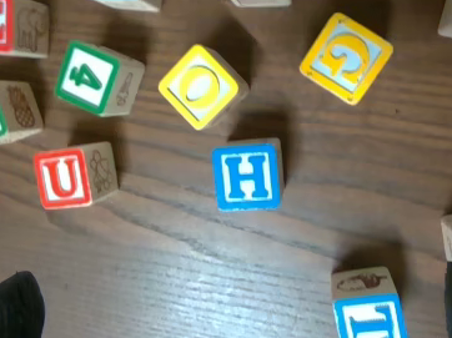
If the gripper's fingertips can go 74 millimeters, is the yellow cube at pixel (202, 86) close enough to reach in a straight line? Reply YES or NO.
NO
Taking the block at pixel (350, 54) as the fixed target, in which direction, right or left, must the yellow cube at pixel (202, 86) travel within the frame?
right
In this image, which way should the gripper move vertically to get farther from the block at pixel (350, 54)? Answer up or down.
down
